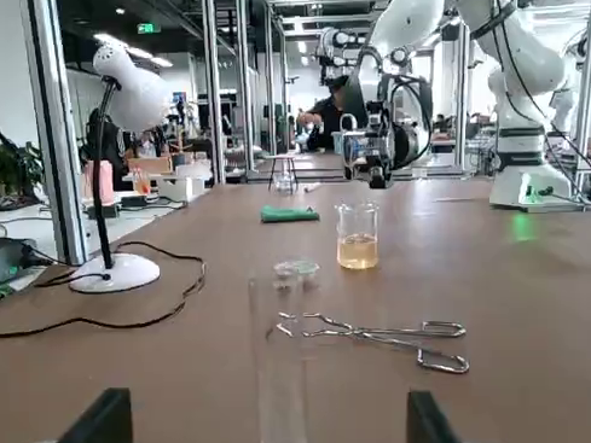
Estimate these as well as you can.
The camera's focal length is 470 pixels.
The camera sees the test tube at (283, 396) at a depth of 39 cm.
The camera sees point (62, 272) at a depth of 79 cm.
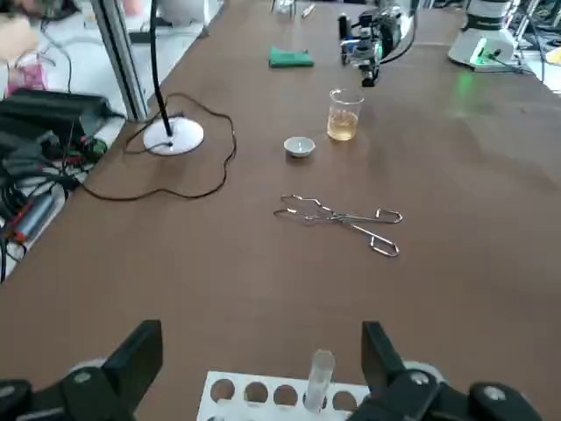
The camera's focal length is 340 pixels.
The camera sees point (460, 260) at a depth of 56 cm.
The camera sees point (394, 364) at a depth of 11 cm.
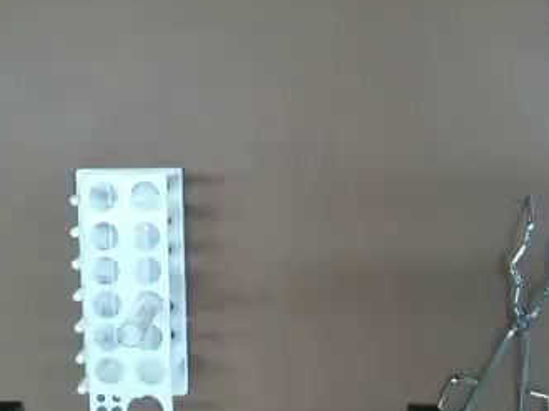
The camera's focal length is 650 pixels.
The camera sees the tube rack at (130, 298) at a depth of 52 cm.
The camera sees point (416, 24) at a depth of 59 cm.
